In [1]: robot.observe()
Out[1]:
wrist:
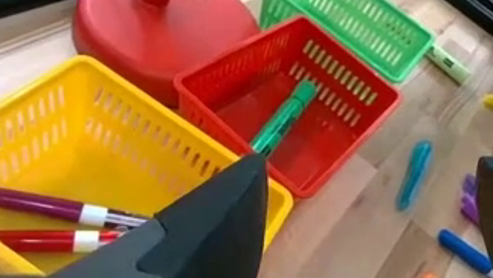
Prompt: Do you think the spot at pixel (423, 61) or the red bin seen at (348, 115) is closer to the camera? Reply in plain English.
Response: Of the spot at pixel (423, 61) and the red bin seen at (348, 115), nearest the camera position is the red bin seen at (348, 115).

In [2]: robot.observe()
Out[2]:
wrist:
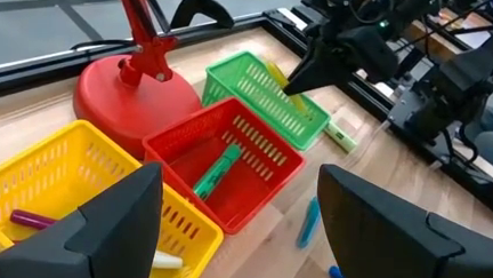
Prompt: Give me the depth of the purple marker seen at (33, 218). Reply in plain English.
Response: The purple marker seen at (33, 218) lies at roughly 10.6 inches from the camera.

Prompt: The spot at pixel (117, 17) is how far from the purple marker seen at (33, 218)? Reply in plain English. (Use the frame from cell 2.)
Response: Measured point to point, the purple marker seen at (33, 218) and the spot at pixel (117, 17) are 84.4 inches apart.

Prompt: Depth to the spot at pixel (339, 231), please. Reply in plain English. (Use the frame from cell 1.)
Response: From the lens, the spot at pixel (339, 231) is about 14.1 inches away.

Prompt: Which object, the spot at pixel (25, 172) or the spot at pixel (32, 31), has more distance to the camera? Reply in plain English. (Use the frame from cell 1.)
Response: Measured from the camera, the farther of the spot at pixel (25, 172) and the spot at pixel (32, 31) is the spot at pixel (32, 31).

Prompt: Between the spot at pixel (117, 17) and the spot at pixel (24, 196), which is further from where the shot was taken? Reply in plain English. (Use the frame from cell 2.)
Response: When the spot at pixel (24, 196) and the spot at pixel (117, 17) are compared by camera distance, the farther is the spot at pixel (117, 17).

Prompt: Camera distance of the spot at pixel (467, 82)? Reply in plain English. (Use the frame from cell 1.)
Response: The distance between the lens and the spot at pixel (467, 82) is 21.5 inches.

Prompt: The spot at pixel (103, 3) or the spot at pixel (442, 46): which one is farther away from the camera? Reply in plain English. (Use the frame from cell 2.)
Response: Of the spot at pixel (103, 3) and the spot at pixel (442, 46), the more distant from the viewpoint is the spot at pixel (103, 3).

